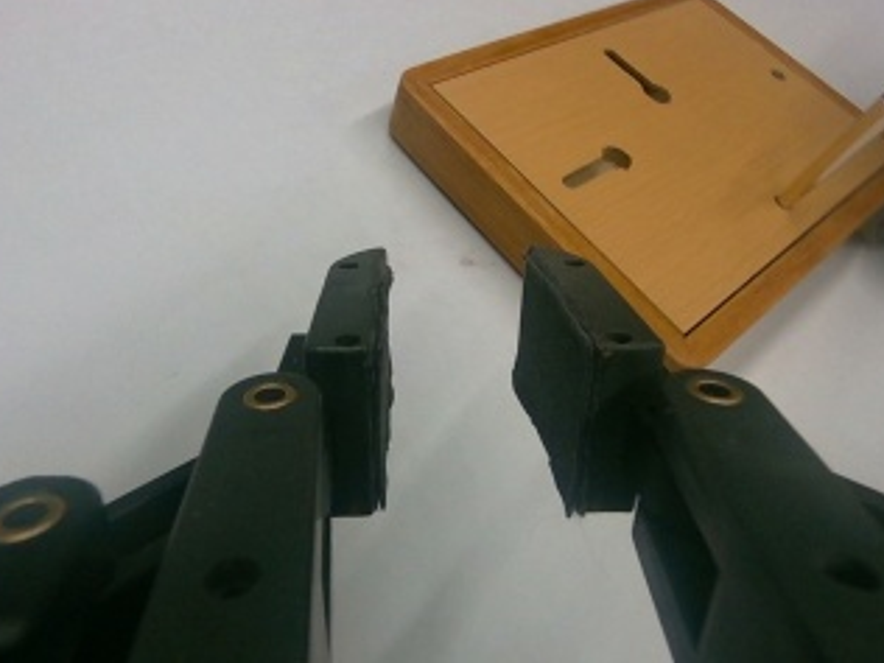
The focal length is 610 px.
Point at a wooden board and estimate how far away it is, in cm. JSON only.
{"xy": [510, 113], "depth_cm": 19.3}
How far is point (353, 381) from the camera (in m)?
0.081
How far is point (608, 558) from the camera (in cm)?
14.2
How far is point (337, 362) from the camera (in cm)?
8.0
